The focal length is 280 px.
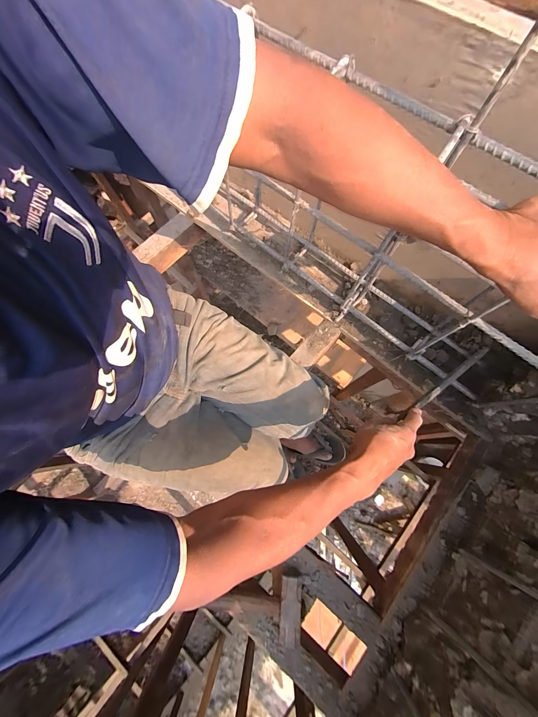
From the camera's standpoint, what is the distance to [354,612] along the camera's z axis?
49.9 centimetres

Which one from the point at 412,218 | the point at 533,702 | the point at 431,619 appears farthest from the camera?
the point at 431,619

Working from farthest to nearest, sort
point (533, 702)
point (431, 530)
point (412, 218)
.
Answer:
point (431, 530) → point (533, 702) → point (412, 218)

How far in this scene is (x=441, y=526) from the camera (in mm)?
527

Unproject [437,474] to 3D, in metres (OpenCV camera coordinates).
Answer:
(0.914, 0.630, 1.518)

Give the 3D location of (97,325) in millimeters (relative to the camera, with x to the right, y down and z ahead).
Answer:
(-154, -29, 251)

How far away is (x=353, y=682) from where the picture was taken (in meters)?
0.47

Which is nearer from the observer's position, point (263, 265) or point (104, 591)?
point (104, 591)

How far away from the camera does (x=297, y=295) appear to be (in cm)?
66.3

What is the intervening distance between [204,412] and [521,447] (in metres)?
0.59

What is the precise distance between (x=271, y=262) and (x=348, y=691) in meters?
0.82

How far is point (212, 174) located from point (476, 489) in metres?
0.67

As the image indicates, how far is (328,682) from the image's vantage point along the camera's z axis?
18.45 inches

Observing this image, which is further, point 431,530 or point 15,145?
point 431,530

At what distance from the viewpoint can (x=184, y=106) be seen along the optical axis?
179 mm

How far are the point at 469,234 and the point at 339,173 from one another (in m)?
0.13

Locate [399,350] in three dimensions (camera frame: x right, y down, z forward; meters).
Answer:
(0.285, -0.018, 0.613)

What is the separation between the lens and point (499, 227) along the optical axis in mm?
253

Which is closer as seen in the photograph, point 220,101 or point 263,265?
point 220,101

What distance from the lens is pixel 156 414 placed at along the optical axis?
47.6 cm

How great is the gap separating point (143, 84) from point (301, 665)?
2.499 ft

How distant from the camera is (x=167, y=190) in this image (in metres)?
0.74

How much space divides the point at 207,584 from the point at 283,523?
8.9 cm
